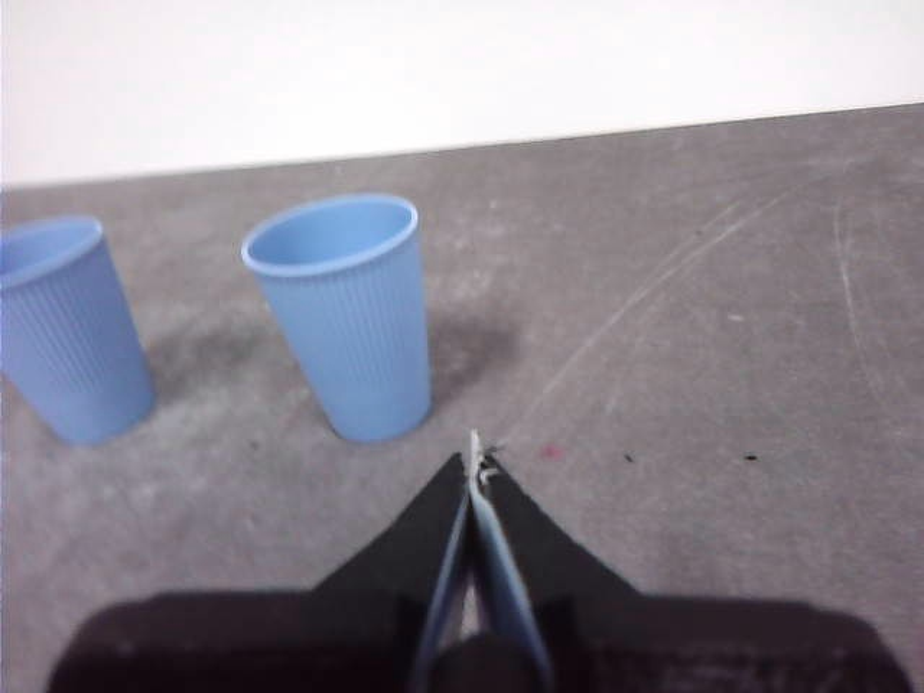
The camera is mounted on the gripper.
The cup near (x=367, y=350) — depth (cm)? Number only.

30.0

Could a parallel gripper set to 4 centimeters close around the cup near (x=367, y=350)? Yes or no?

no

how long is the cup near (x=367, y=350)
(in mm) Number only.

124

